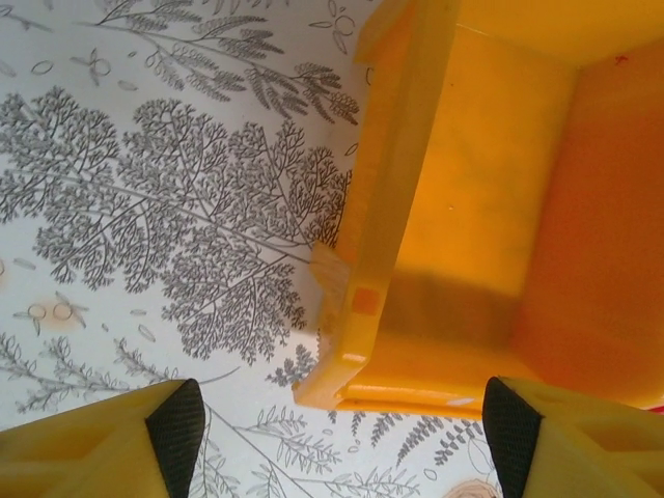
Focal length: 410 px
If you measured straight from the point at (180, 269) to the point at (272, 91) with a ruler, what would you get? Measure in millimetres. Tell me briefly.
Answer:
Roughly 84 millimetres in a straight line.
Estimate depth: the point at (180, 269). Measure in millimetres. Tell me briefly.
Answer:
Roughly 169 millimetres.
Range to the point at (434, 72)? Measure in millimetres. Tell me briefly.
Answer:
About 101 millimetres from the camera.
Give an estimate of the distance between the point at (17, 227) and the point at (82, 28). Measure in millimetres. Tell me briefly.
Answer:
About 80 millimetres.
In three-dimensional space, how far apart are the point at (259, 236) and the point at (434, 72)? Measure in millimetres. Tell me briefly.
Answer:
Roughly 101 millimetres.
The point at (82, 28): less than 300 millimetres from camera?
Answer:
yes
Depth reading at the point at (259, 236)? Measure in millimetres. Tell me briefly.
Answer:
174 millimetres from the camera.
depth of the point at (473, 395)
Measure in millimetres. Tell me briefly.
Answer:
The point at (473, 395) sits about 157 millimetres away.
